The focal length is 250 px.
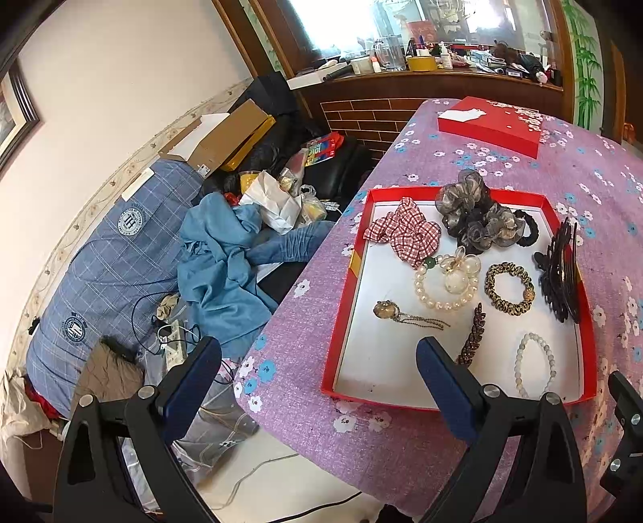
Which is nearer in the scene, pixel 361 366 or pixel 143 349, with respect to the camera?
pixel 361 366

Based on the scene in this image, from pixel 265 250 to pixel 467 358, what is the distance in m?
0.740

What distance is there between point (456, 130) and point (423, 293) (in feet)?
1.362

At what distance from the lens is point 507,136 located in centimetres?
32.5

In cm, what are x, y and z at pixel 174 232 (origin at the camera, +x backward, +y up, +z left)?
(-96.0, 16.4, 65.0)

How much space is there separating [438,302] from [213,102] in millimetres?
1572

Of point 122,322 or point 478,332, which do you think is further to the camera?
point 122,322

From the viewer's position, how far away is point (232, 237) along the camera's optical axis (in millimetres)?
788

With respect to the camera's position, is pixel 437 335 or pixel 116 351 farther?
pixel 116 351

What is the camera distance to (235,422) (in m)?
0.742

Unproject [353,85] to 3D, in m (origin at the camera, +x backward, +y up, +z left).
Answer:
(-0.819, 0.770, -0.140)

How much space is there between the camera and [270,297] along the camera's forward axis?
2.561 ft

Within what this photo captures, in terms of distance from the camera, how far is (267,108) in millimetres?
1045

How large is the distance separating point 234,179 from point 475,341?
0.941 metres

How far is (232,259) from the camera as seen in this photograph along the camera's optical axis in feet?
2.611

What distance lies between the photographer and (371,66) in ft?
2.302

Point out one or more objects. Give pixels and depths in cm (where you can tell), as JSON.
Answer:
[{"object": "leopard hair tie", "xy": [508, 288]}, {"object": "pale bead bracelet", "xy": [535, 362]}, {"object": "crowded wooden shelf", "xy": [422, 77], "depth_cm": 62.3}, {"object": "red checked scrunchie", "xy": [406, 229], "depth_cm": 25.5}, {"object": "pearl bracelet", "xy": [438, 300]}, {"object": "red tray", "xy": [429, 359], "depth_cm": 9.3}]

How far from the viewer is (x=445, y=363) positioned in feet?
0.269
